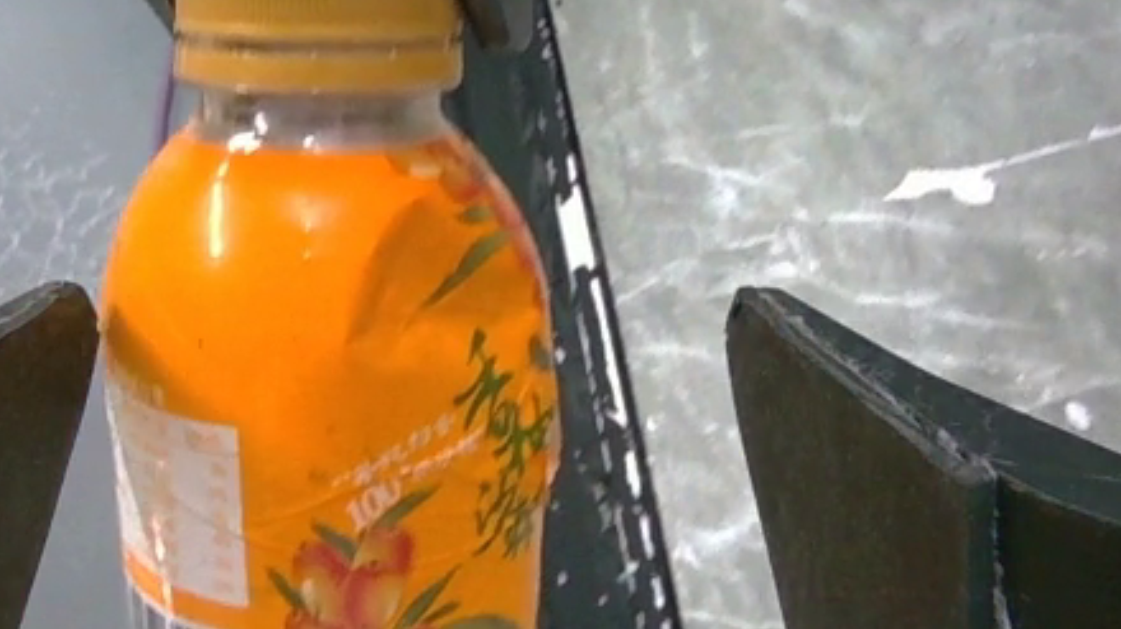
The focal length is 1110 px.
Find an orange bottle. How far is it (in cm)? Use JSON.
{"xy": [324, 283], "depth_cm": 13.9}
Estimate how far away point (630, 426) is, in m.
0.390
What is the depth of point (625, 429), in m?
0.389
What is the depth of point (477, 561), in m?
0.154
